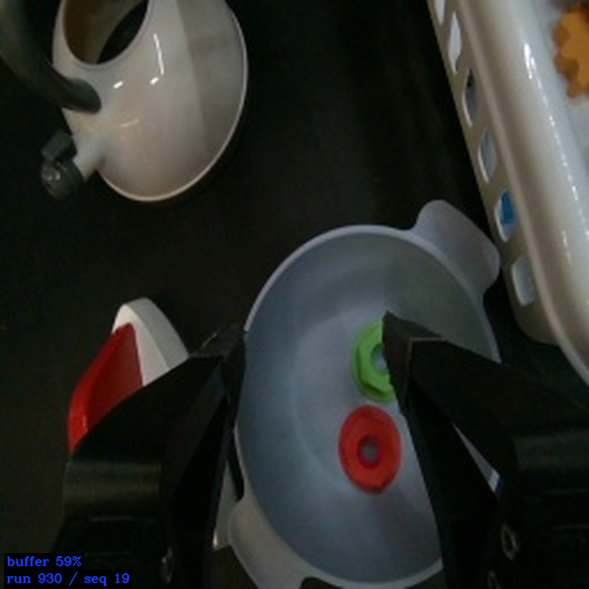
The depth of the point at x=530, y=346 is 22 centimeters.
